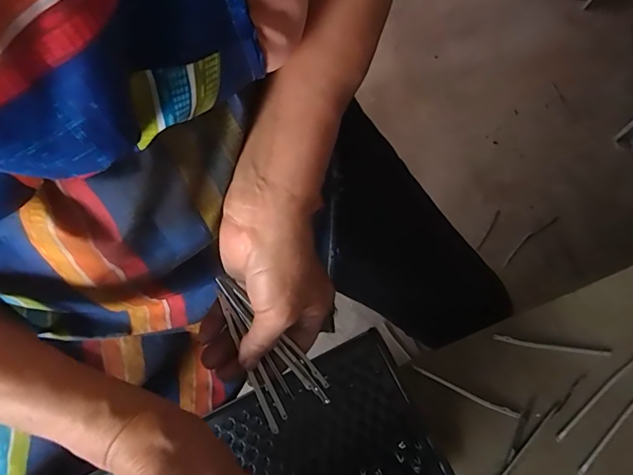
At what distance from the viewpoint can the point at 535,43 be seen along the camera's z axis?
39.59 inches

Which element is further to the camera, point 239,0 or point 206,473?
point 206,473

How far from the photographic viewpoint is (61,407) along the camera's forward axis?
0.260 meters

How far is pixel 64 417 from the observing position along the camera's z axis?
0.261m

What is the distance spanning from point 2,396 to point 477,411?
1.218 feet

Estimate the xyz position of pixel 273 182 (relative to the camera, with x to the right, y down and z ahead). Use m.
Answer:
(-0.027, -0.034, 0.277)

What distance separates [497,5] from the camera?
1021mm

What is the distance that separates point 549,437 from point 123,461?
363 mm

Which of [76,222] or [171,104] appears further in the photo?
[76,222]

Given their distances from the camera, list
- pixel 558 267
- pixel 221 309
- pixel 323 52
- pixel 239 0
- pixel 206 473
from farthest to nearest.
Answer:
pixel 558 267 → pixel 221 309 → pixel 323 52 → pixel 206 473 → pixel 239 0

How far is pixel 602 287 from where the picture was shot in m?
0.438

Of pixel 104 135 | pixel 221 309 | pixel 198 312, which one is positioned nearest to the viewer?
pixel 104 135

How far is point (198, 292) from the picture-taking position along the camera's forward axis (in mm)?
411

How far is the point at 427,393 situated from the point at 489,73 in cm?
84.6

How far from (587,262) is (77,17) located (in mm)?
1041

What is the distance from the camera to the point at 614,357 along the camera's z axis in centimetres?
41.7

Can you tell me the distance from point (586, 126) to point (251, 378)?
0.989 m

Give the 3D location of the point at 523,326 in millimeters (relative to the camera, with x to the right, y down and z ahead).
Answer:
(198, 85, 426)

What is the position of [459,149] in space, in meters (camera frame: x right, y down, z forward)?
(0.327, -0.201, 1.018)

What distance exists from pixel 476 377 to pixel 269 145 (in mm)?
295

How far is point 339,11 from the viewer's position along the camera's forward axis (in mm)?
274

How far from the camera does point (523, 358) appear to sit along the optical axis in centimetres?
42.1

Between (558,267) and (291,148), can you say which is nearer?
(291,148)
